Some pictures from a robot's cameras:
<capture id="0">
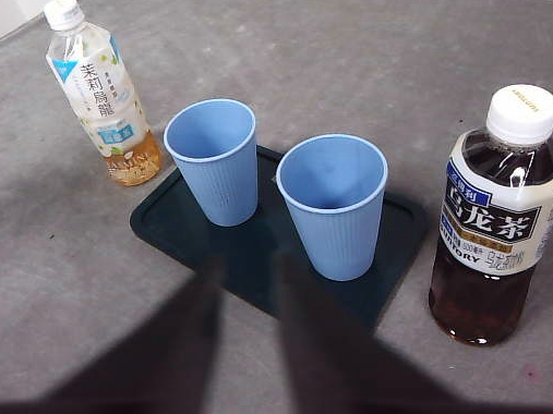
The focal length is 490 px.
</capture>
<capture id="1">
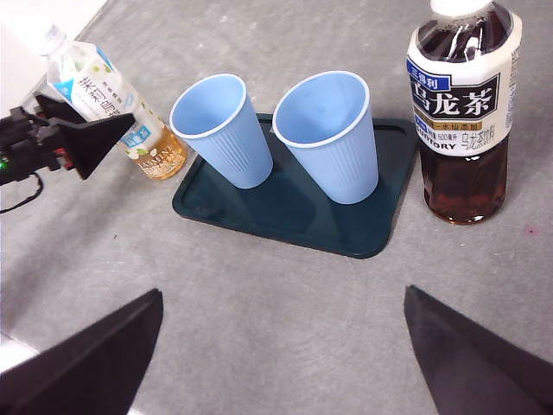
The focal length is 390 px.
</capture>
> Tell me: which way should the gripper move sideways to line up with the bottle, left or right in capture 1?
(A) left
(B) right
B
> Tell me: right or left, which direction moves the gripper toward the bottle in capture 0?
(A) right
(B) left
A
